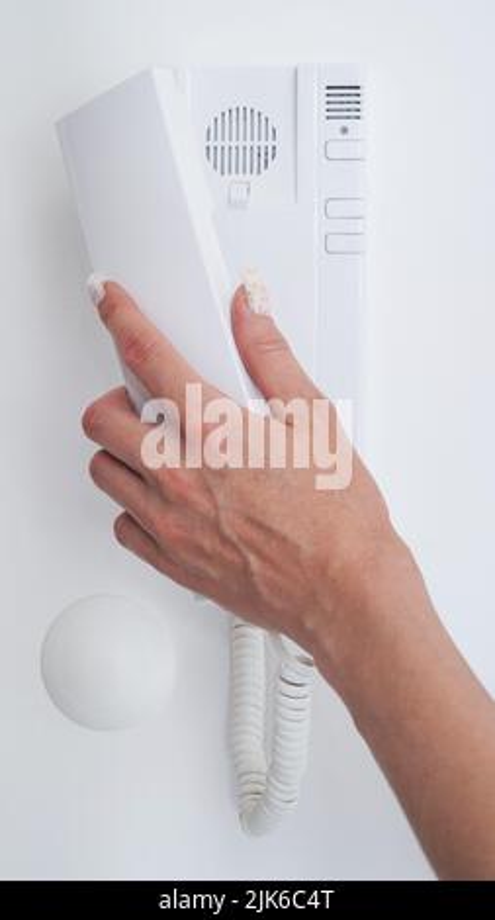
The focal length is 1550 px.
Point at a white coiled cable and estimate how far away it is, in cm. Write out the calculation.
Position in the image: (251, 727)
Edge pixels: (261, 629), (269, 828)
Size in pixels = sqrt((269 - 261)**2 + (828 - 629)**2) = 199 px
Actual size ~ 9.1 cm
Distance = focal length * actual size / size in pixels = 1550 * 9.1 / 199 = 70.9 cm
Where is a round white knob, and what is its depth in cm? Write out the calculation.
Position in the image: (108, 662)
Edge pixels: (61, 613), (157, 711)
Size in pixels = sqrt((157 - 61)**2 + (711 - 613)**2) = 137 px
Actual size ~ 6.0 cm
Distance = focal length * actual size / size in pixels = 1550 * 6.0 / 137 = 67.9 cm
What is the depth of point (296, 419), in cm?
62.7
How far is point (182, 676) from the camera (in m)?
0.738
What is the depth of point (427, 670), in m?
0.580
